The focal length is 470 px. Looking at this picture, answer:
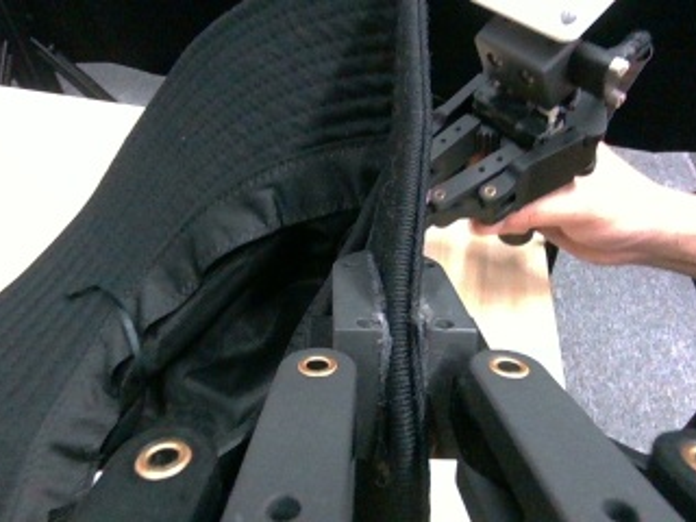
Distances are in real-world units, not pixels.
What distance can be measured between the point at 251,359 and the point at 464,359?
0.192m

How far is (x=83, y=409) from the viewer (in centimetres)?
22.4

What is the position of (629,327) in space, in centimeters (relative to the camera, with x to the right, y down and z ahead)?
(69.2, 16.3, 116.3)

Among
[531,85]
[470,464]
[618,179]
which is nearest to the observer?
[470,464]

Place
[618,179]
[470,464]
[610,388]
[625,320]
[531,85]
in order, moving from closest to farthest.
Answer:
[470,464], [531,85], [618,179], [610,388], [625,320]

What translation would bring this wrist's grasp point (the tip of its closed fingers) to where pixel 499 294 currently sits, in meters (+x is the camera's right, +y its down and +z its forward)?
(0.095, 0.015, 0.210)

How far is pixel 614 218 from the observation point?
243mm

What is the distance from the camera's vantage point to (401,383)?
0.080 metres

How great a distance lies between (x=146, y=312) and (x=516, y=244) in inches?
8.81

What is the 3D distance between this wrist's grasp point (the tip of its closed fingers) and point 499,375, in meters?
0.047

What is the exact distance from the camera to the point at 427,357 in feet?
0.268

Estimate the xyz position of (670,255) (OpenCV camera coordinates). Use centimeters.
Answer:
(17.8, -0.3, 26.1)

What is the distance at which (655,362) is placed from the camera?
110.3cm

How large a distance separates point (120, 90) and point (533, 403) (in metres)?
1.655

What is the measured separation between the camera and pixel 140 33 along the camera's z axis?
1212 millimetres

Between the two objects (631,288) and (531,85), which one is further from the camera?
(631,288)

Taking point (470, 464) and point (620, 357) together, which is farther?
point (620, 357)

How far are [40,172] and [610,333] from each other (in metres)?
1.197

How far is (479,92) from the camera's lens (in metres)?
0.248

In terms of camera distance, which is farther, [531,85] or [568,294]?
[568,294]

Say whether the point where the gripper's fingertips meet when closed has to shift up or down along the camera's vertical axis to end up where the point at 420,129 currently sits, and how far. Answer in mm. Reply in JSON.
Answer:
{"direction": "up", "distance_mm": 33}

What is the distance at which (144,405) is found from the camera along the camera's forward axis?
0.245 m

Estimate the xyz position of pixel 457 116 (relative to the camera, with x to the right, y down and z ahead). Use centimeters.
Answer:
(6.0, -7.9, 25.9)

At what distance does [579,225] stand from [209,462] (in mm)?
238

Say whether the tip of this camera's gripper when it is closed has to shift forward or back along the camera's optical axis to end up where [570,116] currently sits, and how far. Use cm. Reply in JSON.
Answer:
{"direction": "forward", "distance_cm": 11.0}

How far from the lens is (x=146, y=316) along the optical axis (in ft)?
0.777

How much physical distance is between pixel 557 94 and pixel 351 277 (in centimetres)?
17.3
